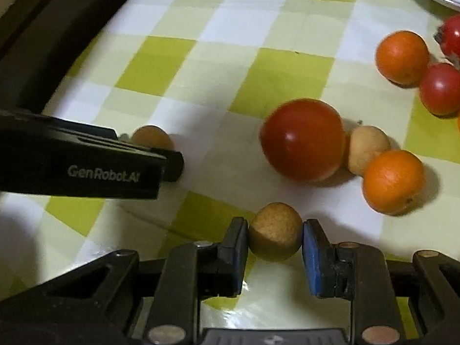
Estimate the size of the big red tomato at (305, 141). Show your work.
Real span: about 4.3 cm
Edges: (286, 102), (325, 180)
Span in the image = sqrt((325 - 286)^2 + (180 - 102)^2) = 87 px
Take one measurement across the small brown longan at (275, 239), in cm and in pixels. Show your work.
Real span: about 2.3 cm
Edges: (275, 202), (275, 261)
Span in the image = 261 - 202 = 59 px
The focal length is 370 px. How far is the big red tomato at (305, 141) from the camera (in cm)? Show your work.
Depth = focal length * real span / span in the image = 370 * 4.3 / 87 = 18.3 cm
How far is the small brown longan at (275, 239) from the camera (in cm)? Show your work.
Depth = focal length * real span / span in the image = 370 * 2.3 / 59 = 14.4 cm
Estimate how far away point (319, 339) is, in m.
0.056
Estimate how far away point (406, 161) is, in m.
0.157
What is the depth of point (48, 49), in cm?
29.0
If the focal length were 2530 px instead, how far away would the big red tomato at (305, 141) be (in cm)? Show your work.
Depth = focal length * real span / span in the image = 2530 * 4.3 / 87 = 125.0 cm
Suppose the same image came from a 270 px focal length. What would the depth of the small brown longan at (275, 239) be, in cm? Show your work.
Depth = focal length * real span / span in the image = 270 * 2.3 / 59 = 10.5 cm
